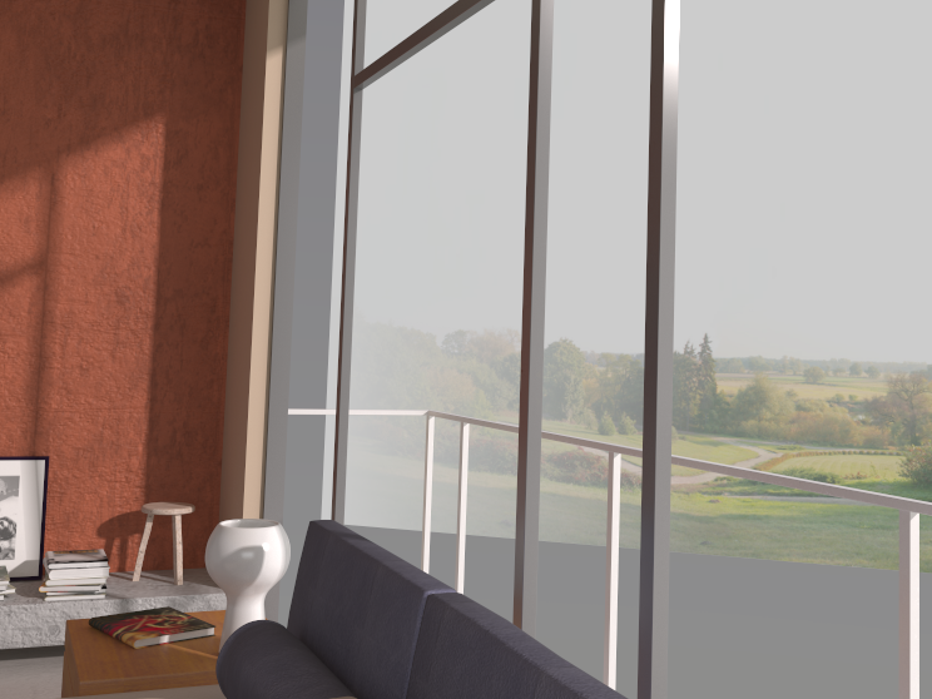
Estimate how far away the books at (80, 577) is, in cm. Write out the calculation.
Endpoints: (48, 577), (108, 575)
Actual size ~ 26.6 cm
Size in the image = sqrt((108 - 48)**2 + (577 - 575)**2) = 60 px
Focal length ~ 1110 px
Depth = focal length * actual size / size in the image = 1110 * 26.6 / 60 = 492.1 cm
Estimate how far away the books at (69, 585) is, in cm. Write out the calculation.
Endpoints: (38, 588), (105, 584)
Actual size ~ 29.5 cm
Size in the image = sqrt((105 - 38)**2 + (588 - 584)**2) = 67 px
Depth = focal length * actual size / size in the image = 1110 * 29.5 / 67 = 488.7 cm
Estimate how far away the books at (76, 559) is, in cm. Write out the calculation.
Endpoints: (44, 559), (108, 558)
Actual size ~ 27.8 cm
Size in the image = sqrt((108 - 44)**2 + (559 - 558)**2) = 64 px
Depth = focal length * actual size / size in the image = 1110 * 27.8 / 64 = 482.2 cm
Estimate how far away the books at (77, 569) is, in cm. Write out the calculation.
Endpoints: (46, 571), (108, 569)
Actual size ~ 27.3 cm
Size in the image = sqrt((108 - 46)**2 + (571 - 569)**2) = 62 px
Depth = focal length * actual size / size in the image = 1110 * 27.3 / 62 = 488.8 cm
